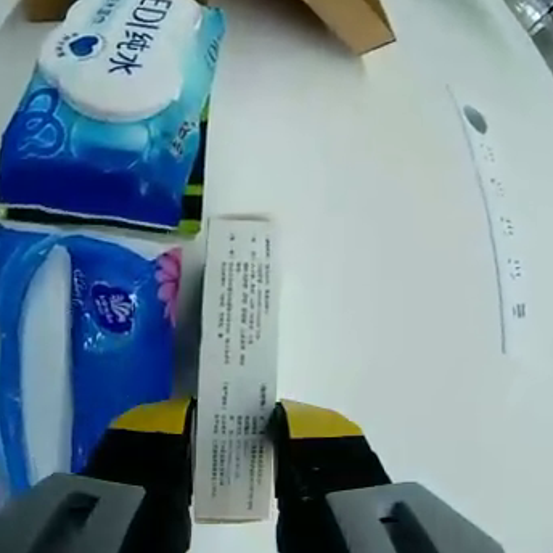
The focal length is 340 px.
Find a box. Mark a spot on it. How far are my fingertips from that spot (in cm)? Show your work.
Where the fingertips would meet: at (264, 381), depth ≈ 12.8 cm
Box: at (232, 479), depth ≈ 8.9 cm
Forward = object depth − fingertip depth = 8.9 − 12.8 = -3.9 cm
Right of the fingertips ≈ -1.3 cm
Down from the fingertips ≈ 2.0 cm
Total distance = √(forward² + right² + down²) = √((-3.9)² + (-1.3)² + 2.0²) = 4.6 cm
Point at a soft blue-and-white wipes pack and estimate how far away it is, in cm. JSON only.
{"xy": [100, 139], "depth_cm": 12.8}
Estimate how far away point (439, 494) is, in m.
0.176
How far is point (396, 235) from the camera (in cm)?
22.1
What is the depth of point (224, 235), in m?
0.125
